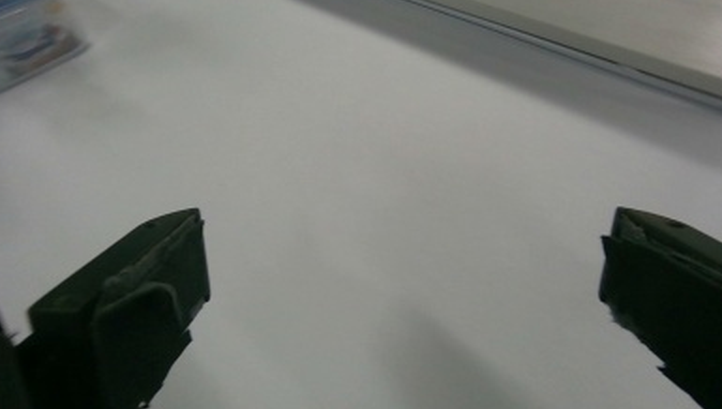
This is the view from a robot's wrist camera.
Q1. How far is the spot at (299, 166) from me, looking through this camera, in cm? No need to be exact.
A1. I'd say 21 cm.

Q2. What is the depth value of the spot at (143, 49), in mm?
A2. It's 292 mm away.

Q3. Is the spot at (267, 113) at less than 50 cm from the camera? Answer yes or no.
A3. Yes

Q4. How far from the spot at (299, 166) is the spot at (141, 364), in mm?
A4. Approximately 149 mm.

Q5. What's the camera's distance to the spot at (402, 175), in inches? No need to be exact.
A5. Estimated at 8 in.

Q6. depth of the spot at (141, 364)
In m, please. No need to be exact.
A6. About 0.07 m.

